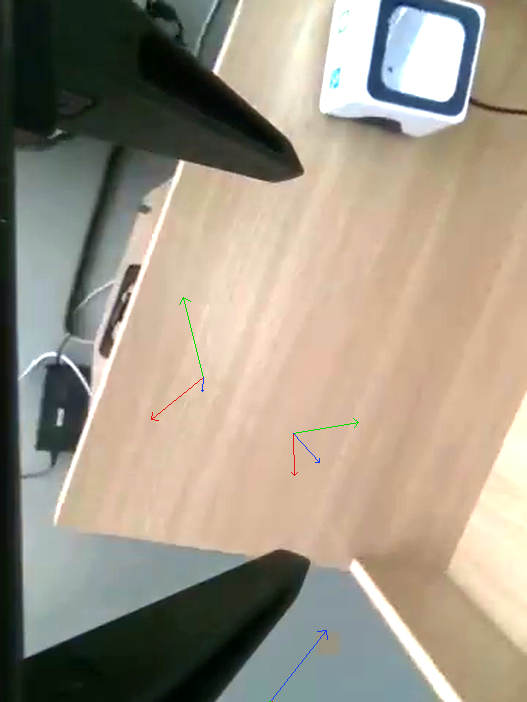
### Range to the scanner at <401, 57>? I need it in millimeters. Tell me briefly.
Roughly 374 mm from the viewpoint.

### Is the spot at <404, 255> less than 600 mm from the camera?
Yes

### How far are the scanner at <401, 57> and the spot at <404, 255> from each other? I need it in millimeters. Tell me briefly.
Approximately 183 mm.

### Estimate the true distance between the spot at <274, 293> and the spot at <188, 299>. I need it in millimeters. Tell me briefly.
Around 83 mm.

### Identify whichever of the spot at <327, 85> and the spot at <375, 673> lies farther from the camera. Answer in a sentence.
The spot at <375, 673> lies farther out.

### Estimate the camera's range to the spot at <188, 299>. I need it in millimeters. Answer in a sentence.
It's 432 mm away.

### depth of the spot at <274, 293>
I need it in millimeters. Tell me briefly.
Maybe 456 mm.

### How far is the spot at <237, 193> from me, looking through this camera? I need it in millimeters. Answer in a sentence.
That's 421 mm.

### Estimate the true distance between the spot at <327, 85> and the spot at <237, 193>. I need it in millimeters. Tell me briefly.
Somewhere around 123 mm.

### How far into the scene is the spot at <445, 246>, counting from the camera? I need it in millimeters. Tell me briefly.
Maybe 498 mm.

